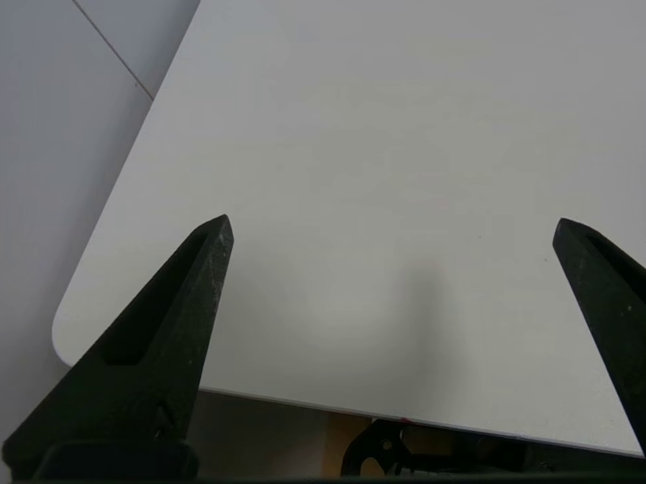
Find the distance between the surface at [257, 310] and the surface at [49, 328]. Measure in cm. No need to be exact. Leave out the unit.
13
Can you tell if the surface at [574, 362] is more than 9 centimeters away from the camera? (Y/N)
Y
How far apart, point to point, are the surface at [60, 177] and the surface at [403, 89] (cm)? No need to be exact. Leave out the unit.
21
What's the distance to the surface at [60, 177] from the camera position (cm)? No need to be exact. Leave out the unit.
27
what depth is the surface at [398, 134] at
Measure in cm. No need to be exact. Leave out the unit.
26
